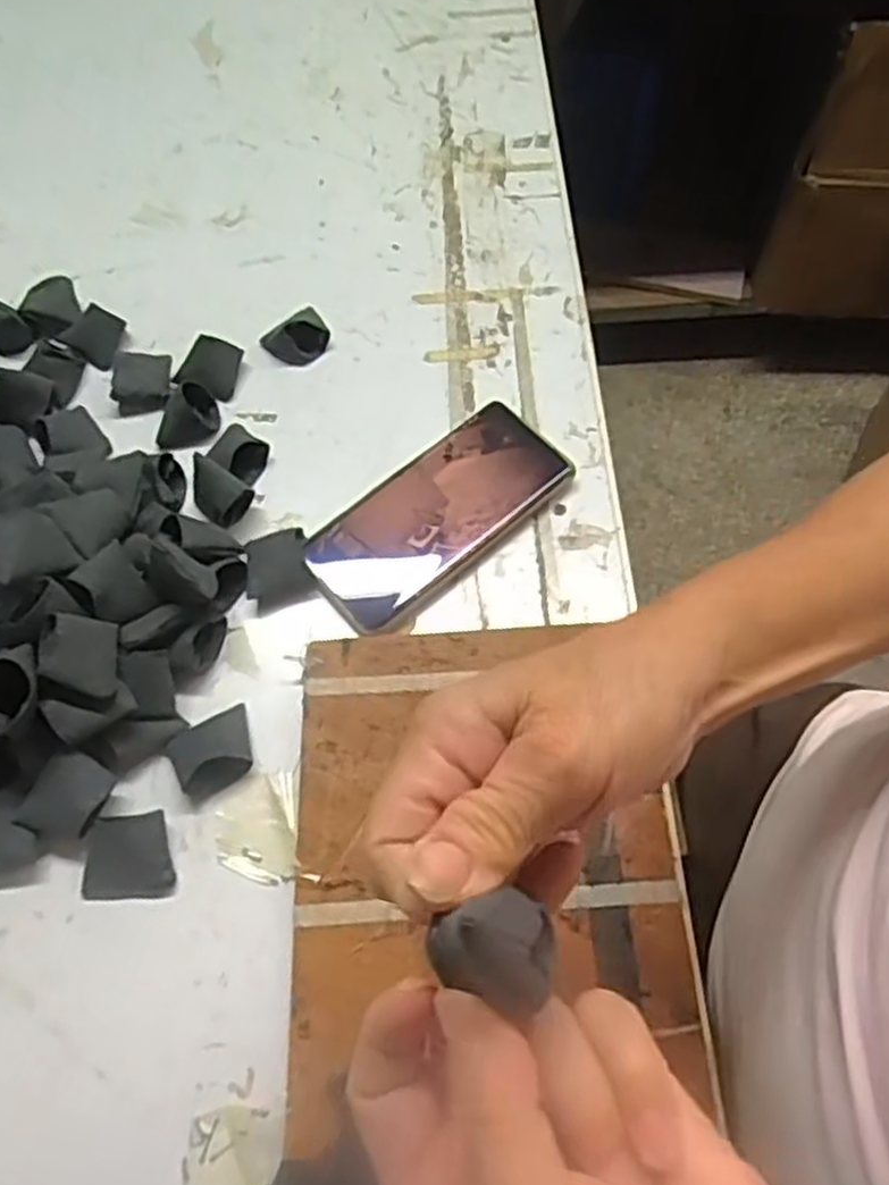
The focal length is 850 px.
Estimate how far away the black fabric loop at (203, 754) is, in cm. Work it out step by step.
Opposite edges: (165, 755), (247, 717)
Real span across the view: about 4.7 cm
Span in pixels = sqrt((247 - 165)^2 + (755 - 717)^2) = 90 px
Distance = focal length * real span / span in pixels = 850 * 4.7 / 90 = 44.4 cm
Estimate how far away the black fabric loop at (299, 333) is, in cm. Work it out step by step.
Opposite edges: (273, 359), (324, 322)
Real span across the view: about 4.3 cm
Span in pixels = sqrt((324 - 273)^2 + (359 - 322)^2) = 63 px
Distance = focal length * real span / span in pixels = 850 * 4.3 / 63 = 58.0 cm
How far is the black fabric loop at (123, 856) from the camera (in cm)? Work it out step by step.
Opposite edges: (82, 875), (176, 875)
Real span across the view: about 4.6 cm
Span in pixels = 176 - 82 = 94 px
Distance = focal length * real span / span in pixels = 850 * 4.6 / 94 = 41.6 cm
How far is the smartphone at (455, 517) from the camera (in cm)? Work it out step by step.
Opposite edges: (329, 603), (545, 439)
Real span across the view: about 16.0 cm
Span in pixels = sqrt((545 - 329)^2 + (603 - 439)^2) = 271 px
Distance = focal length * real span / span in pixels = 850 * 16.0 / 271 = 50.2 cm
